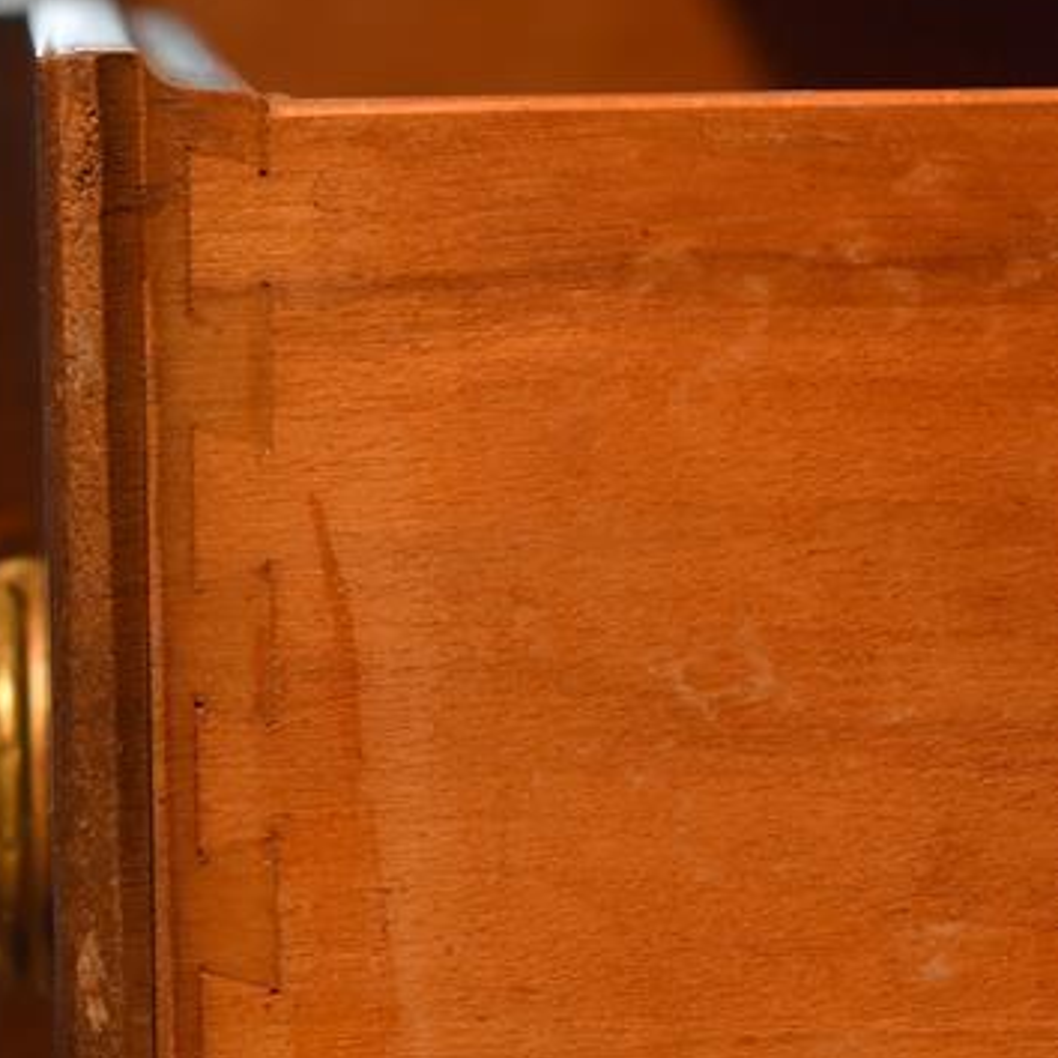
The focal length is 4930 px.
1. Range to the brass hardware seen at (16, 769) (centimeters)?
62.7 centimetres
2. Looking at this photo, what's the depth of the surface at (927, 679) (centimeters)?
52.9 centimetres
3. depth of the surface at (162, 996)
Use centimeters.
53.5 centimetres
